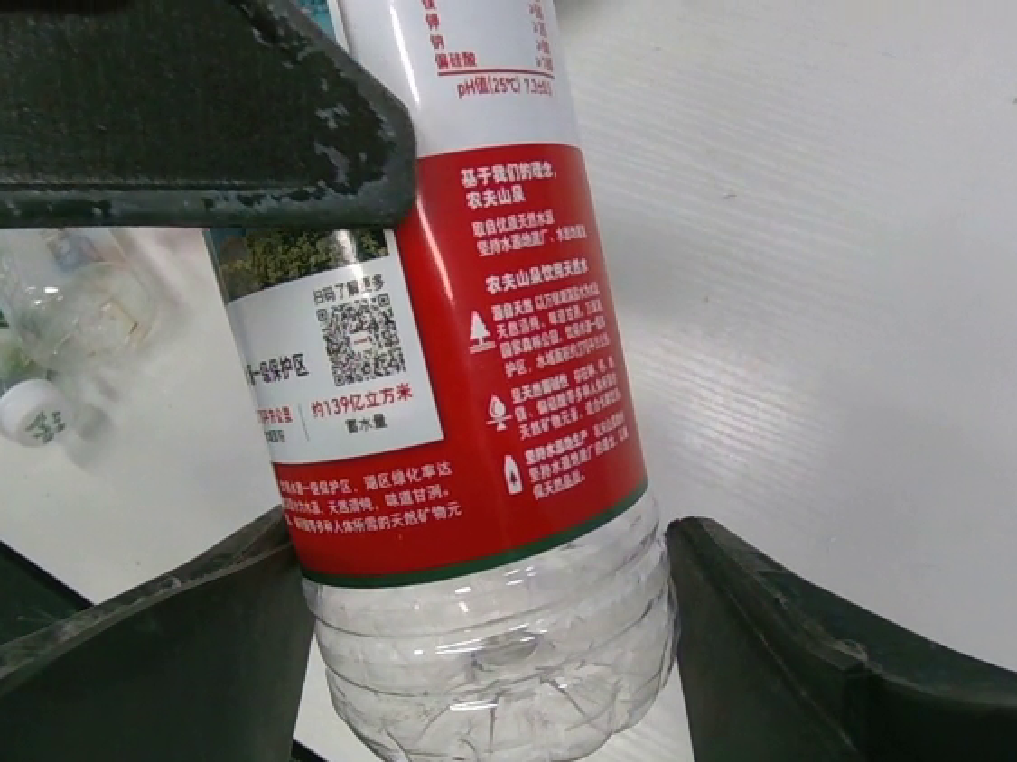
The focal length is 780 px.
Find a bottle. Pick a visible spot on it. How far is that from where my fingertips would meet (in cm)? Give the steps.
Where the fingertips would meet: pixel (494, 525), depth ~ 14.9 cm
Bottle: pixel (430, 338), depth ~ 9.8 cm
Ahead = object depth - fingertip depth = 9.8 - 14.9 = -5.1 cm
Right of the fingertips ~ -0.7 cm
Down from the fingertips ~ -3.0 cm
Straight-line distance = sqrt(ahead**2 + right**2 + down**2) = sqrt((-5.1)**2 + (-0.7)**2 + (-3.0)**2) = 6.0 cm
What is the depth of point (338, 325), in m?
0.099
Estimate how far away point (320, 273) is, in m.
0.098
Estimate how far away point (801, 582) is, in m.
0.104
